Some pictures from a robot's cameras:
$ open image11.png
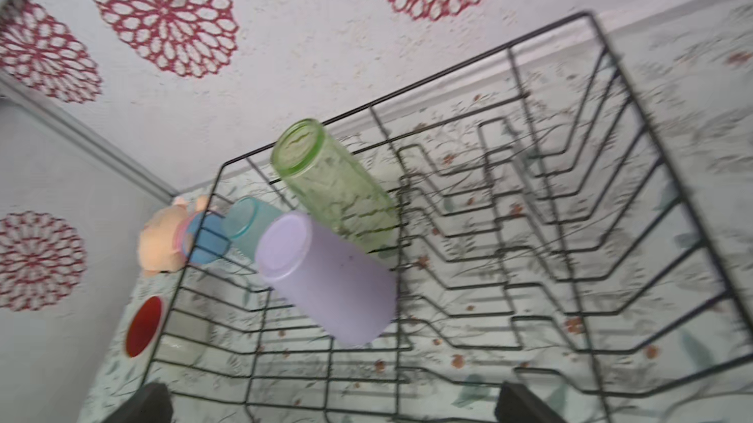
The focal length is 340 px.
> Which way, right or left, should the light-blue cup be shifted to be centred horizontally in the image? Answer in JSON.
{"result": "right"}
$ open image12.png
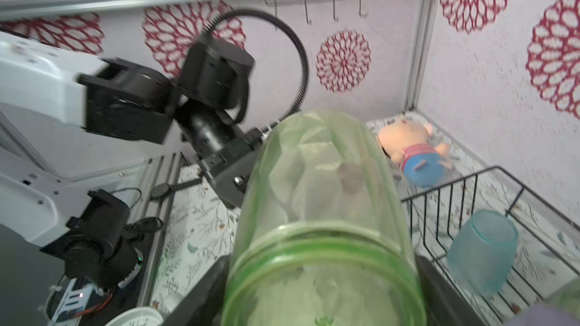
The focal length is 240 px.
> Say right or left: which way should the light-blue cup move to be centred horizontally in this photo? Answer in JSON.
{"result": "left"}
